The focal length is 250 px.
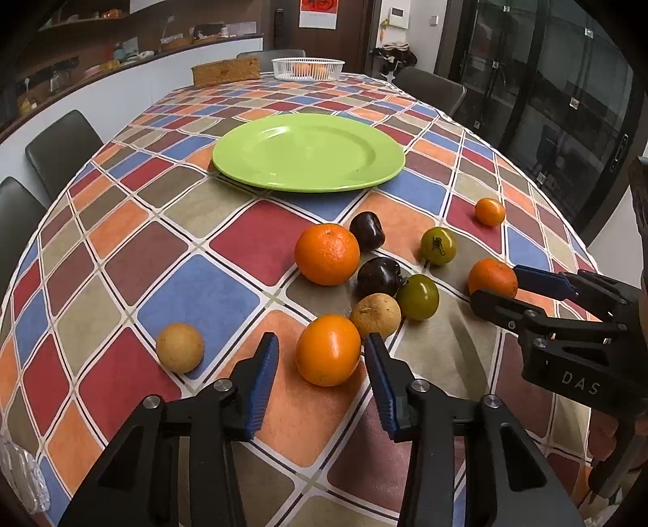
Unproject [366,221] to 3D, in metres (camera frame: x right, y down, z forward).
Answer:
(0.032, -0.038, 0.171)

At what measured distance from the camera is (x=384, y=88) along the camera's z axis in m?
0.663

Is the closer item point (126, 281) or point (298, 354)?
point (298, 354)

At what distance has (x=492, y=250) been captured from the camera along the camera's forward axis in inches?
7.83

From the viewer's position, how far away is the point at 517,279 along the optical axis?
0.499 ft

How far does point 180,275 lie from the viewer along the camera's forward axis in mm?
159

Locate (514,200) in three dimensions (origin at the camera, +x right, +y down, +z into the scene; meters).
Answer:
(0.288, -0.112, 0.275)

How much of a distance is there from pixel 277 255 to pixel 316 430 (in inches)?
4.62

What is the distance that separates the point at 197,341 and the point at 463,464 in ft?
0.542

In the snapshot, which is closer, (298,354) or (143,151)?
(298,354)

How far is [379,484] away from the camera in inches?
3.57

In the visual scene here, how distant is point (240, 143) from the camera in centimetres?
25.9

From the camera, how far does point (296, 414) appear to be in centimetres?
11.3

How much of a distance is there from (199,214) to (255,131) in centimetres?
16.0

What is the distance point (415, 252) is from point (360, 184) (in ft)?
0.242

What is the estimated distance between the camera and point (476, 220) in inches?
8.85

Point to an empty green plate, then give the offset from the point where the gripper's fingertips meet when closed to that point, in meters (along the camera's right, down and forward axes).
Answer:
(308, 152), offset (-0.015, -0.178, 0.136)

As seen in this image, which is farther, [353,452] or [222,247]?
[222,247]
